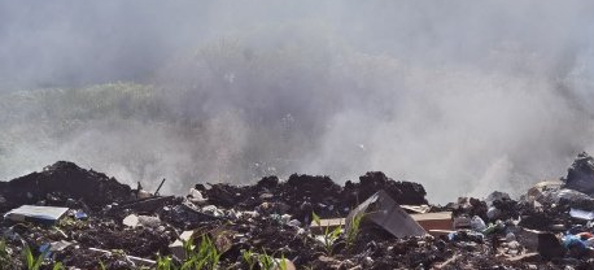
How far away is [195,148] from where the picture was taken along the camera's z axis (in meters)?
14.9

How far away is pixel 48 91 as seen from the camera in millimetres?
18405

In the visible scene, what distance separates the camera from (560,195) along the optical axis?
8317 millimetres

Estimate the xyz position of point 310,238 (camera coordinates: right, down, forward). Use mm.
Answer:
(120, 898, 6866)

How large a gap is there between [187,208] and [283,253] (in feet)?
7.74

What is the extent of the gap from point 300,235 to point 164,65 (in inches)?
545

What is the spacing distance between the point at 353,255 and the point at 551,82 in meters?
10.8

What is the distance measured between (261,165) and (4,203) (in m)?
6.37

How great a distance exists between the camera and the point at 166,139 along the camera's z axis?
15126 millimetres

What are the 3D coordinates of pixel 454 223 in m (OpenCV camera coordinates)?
(1.49, 0.84, 7.42)

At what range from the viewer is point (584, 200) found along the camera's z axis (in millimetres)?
8009

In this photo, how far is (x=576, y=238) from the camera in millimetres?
6095

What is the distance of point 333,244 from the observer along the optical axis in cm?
651

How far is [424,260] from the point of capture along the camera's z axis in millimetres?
5146

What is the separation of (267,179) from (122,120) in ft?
23.7

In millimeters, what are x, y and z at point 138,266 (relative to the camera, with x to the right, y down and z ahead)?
(-1219, 1013, 6088)

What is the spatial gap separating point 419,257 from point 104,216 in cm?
408

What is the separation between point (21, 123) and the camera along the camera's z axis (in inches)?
631
